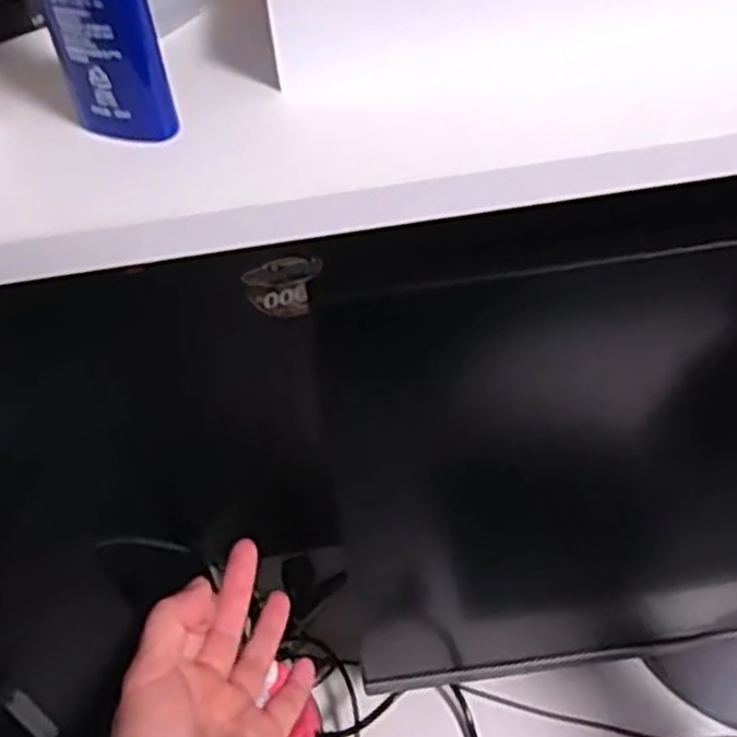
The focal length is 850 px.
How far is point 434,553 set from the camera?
0.713m

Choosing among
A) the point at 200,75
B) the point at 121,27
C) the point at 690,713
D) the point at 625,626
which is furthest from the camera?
the point at 625,626

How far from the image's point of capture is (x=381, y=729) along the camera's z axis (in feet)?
2.083

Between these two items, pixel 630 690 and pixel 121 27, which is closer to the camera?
pixel 121 27

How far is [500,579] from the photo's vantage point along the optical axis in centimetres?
72.0

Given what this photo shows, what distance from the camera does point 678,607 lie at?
2.316 ft

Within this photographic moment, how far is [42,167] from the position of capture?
24.9 centimetres

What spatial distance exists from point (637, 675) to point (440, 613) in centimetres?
14.8

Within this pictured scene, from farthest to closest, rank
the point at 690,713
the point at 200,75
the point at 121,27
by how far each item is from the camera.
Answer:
the point at 690,713, the point at 200,75, the point at 121,27

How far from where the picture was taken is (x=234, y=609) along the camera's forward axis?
17.32 inches

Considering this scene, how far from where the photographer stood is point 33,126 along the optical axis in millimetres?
257

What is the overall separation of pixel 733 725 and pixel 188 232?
57.7 centimetres

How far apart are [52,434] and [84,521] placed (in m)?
0.065

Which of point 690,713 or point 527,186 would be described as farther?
point 690,713

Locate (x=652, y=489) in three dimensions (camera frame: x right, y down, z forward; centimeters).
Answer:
(22.4, 9.4, 70.3)

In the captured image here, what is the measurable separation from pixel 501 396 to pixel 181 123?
496 millimetres

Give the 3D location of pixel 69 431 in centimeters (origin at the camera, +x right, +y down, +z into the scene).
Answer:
(-21.1, 4.4, 59.7)

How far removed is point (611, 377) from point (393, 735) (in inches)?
12.36

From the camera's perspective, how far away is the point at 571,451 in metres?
0.714

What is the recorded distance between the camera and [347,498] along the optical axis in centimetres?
69.1

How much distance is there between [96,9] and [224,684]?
1.017 ft

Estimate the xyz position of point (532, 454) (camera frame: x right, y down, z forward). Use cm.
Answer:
(13.3, 6.9, 71.8)

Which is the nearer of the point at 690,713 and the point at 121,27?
the point at 121,27
